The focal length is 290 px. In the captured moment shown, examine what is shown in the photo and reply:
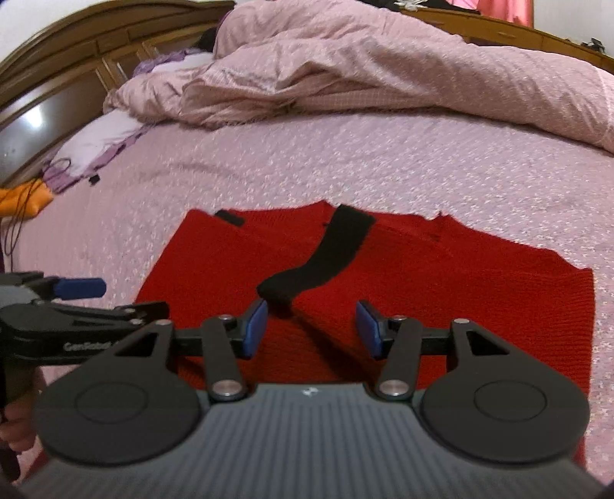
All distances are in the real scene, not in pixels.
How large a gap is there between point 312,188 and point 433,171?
6.95 inches

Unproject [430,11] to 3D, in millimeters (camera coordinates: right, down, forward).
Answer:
(865, -1645, 1448)

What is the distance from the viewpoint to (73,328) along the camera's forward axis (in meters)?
0.100

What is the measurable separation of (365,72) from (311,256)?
1.472 ft

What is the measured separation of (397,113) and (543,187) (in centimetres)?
34.0

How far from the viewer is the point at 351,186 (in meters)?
0.370

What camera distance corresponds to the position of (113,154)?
643 mm

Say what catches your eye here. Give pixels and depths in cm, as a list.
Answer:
- black-cuffed sleeve (322, 253): 22.8 cm

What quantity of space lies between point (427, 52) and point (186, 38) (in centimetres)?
146.5

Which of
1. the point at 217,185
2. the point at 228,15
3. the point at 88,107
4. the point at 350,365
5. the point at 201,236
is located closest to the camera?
the point at 350,365

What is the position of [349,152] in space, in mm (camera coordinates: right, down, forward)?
(62, -137, 445)

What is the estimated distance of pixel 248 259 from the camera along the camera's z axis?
0.250 meters

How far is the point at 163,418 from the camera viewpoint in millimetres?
42

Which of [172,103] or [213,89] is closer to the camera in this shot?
[213,89]

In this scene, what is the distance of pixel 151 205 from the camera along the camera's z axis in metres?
0.409

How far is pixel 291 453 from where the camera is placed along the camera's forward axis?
3.9cm

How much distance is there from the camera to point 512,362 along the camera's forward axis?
0.056m

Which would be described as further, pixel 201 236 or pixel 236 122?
pixel 236 122
